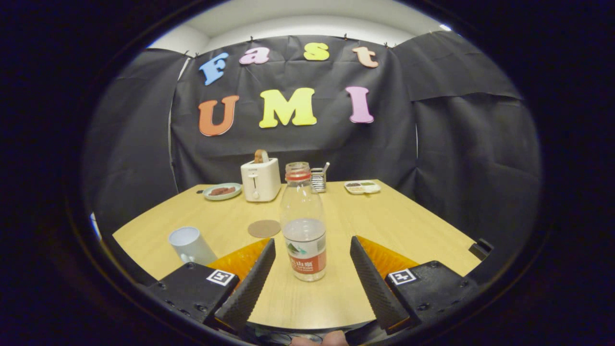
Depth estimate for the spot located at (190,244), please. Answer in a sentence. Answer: By my estimate, the spot located at (190,244) is 175 millimeters from the camera.
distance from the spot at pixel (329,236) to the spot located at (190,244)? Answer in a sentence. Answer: The spot located at (190,244) lies at a distance from the spot at pixel (329,236) of about 297 millimeters.
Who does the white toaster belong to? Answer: The photo doesn't show who owns the toaster.
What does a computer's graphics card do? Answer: It processes and renders images so they can be shown on a display.
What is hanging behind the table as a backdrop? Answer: Black fabric hangs behind the table, with colorful letters attached to it.
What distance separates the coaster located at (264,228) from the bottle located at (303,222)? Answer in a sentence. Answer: The distance from the coaster located at (264,228) to the bottle located at (303,222) is 248 millimeters.
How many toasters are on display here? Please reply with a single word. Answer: One
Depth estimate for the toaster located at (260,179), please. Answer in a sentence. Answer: From the lens, the toaster located at (260,179) is about 530 millimeters away.
